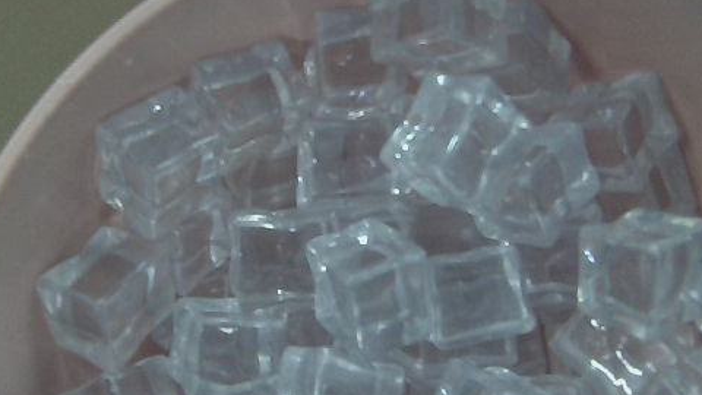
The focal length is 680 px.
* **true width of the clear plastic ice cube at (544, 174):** 31 mm
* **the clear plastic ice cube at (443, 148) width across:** 20 mm
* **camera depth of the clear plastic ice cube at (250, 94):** 155 mm
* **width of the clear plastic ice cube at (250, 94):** 21 mm
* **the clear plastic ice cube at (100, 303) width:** 30 mm
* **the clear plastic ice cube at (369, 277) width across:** 26 mm
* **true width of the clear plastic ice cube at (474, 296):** 22 mm
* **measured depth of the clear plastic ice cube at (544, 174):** 153 mm
